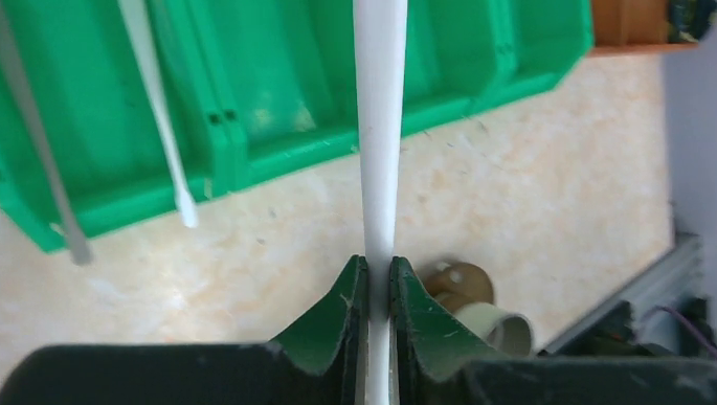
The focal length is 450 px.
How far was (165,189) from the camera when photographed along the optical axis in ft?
0.989

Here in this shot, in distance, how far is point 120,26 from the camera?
0.314 m

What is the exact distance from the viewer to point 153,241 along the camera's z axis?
344mm

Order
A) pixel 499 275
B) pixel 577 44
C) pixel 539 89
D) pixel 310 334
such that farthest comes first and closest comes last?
pixel 499 275
pixel 539 89
pixel 577 44
pixel 310 334

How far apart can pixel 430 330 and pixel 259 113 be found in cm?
30.7

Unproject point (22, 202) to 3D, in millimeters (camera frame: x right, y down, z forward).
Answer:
(-176, 0, 243)

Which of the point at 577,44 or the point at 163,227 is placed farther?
the point at 577,44

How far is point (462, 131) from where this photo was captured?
1.543 feet

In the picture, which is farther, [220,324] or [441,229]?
[441,229]

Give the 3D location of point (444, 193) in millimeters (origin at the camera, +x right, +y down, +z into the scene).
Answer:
(90, -10, 471)

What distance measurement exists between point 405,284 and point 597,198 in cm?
57.7

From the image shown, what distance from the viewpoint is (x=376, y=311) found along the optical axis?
13.7 centimetres

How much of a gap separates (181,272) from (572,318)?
1.684 ft

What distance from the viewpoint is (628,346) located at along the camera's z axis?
2.003 feet

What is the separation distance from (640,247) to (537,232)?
24.2 centimetres

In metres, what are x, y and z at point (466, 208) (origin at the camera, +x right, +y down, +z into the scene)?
(0.117, 0.007, 0.488)

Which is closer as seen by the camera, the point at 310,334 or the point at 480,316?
the point at 310,334

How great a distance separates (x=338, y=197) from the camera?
1.355 ft

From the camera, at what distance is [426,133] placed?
449 mm

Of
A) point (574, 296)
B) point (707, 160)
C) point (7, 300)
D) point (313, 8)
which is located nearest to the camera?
point (7, 300)

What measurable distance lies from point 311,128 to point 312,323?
0.308 metres

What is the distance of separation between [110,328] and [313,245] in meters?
0.168

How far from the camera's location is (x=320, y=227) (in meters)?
0.409
